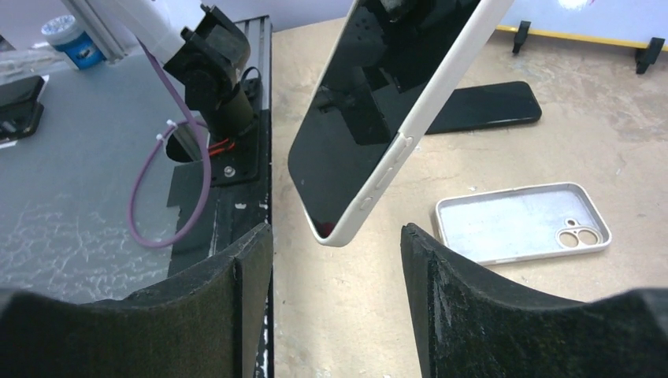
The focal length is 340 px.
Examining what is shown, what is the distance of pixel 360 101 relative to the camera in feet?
0.487

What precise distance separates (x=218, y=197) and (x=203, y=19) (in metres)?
0.196

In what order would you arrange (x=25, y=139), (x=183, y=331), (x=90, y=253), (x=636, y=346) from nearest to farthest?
(x=636, y=346) → (x=183, y=331) → (x=90, y=253) → (x=25, y=139)

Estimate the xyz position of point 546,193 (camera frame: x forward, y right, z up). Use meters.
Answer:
(0.353, 0.214, 0.001)

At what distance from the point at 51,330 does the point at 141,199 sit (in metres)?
0.446

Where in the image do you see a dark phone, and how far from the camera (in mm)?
[488,106], 424 mm

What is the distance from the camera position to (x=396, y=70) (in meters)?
0.133

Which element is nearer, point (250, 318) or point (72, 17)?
point (250, 318)

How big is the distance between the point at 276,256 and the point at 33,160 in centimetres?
43.8

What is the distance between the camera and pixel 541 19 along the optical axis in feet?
1.507

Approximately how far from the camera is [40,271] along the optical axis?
392 millimetres

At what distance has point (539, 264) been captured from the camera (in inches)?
12.42

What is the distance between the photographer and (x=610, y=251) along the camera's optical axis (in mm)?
312

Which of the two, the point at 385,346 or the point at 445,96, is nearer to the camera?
the point at 445,96

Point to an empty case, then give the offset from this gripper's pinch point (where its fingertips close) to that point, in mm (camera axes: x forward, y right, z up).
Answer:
(523,223), offset (187, 183, -13)

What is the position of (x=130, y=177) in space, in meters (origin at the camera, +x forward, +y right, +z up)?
(0.455, -0.282, 0.023)

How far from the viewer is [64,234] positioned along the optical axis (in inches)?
16.44

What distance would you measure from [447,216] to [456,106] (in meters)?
0.159

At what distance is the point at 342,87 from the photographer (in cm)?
16.1
